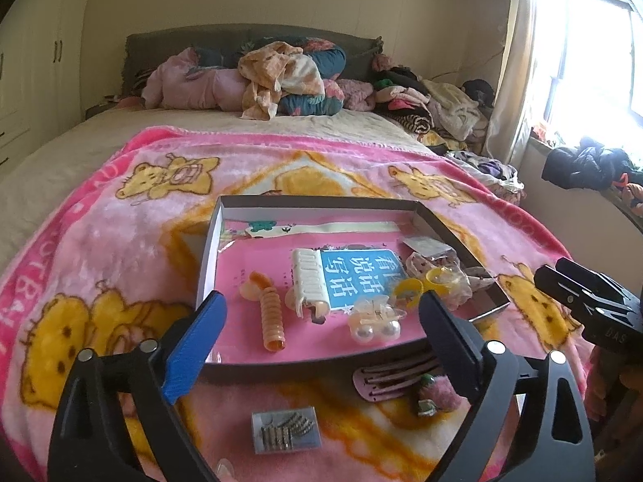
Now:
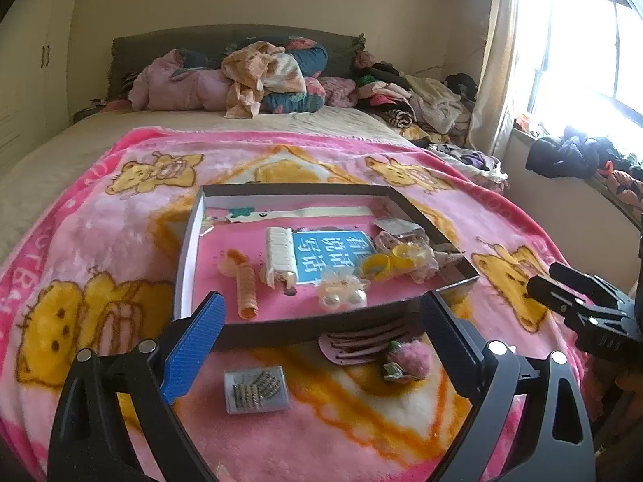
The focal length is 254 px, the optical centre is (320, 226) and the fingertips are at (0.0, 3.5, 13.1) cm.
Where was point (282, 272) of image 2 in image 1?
[313, 301]
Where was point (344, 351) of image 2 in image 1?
[377, 387]
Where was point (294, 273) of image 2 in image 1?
[326, 303]
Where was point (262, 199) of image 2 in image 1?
[284, 211]
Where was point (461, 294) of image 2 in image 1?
[490, 321]
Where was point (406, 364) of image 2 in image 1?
[440, 400]
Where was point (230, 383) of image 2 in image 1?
[258, 424]
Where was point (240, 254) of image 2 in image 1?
[264, 277]
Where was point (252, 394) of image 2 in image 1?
[282, 436]
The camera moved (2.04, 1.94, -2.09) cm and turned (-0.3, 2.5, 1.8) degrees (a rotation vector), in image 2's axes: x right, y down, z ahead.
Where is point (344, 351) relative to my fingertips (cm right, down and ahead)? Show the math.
Same point in image 1: (377, 387)
Lens distortion: too large to triangulate
Depth by eye ≈ 18.2 cm
Right of the camera ≈ 1.8 cm
Down from the camera ≈ 9.8 cm
From the fingertips = (right, down, depth) − fingertips = (1.8, 9.8, 18.2) − (0.0, 3.5, 13.1) = (1.8, 6.3, 5.1) cm
Between the fingers? no
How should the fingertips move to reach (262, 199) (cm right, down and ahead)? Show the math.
Same point in image 1: (284, 211)
Lens distortion: too large to triangulate
Depth by eye ≈ 35.6 cm
Right of the camera ≈ -8.4 cm
Down from the camera ≈ -3.9 cm
From the fingertips = (right, down, depth) − fingertips = (-8.4, -3.9, 35.6) − (0.0, 3.5, 13.1) = (-8.4, -7.4, 22.5) cm
Between the fingers? no
